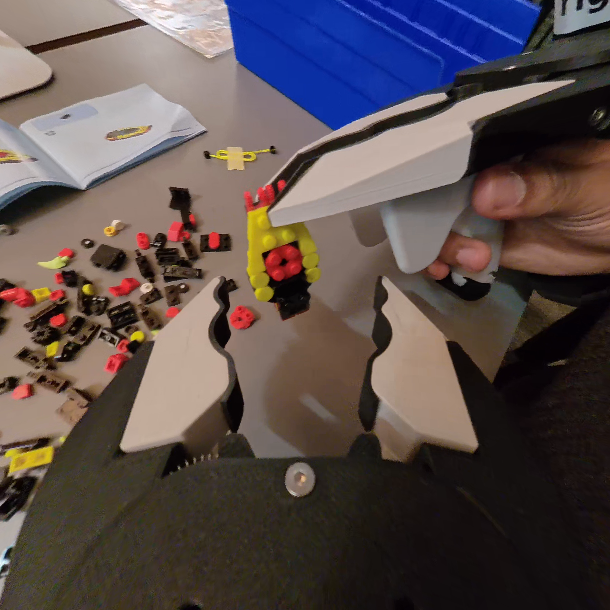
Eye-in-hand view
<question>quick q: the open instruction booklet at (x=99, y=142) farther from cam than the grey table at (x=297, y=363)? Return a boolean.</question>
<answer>True</answer>
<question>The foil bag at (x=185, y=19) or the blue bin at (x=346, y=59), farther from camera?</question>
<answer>The foil bag.</answer>
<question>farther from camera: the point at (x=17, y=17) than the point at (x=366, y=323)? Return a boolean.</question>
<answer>True</answer>
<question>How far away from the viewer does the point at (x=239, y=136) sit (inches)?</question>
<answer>Approx. 11.1 inches.</answer>
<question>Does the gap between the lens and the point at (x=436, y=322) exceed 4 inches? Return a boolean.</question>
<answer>True</answer>
